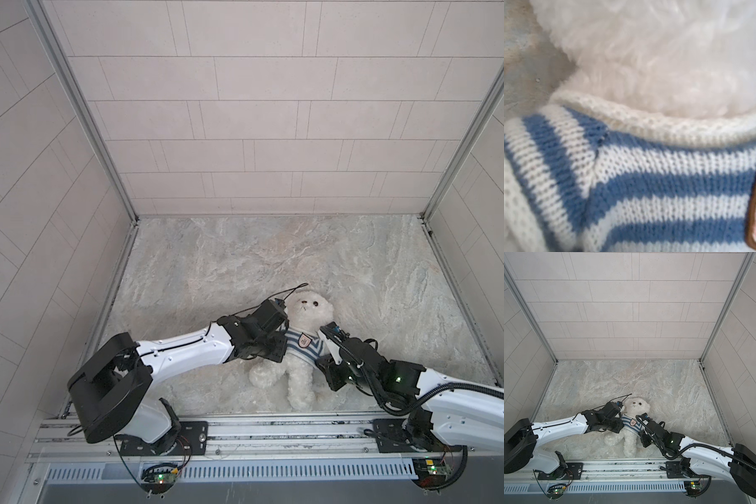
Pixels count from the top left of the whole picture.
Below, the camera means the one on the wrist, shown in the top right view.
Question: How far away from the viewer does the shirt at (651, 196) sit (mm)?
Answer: The camera is 71 millimetres from the shirt at (651, 196).

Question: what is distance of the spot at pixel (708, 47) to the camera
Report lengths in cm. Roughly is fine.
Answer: 7 centimetres, roughly.

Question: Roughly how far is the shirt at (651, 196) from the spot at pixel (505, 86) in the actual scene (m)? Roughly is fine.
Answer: Straight line: 0.10 metres.

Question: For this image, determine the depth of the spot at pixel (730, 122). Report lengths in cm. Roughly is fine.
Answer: I'd say 8 centimetres.

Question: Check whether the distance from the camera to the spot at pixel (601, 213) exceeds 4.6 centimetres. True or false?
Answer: true

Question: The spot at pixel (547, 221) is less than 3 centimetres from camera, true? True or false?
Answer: false

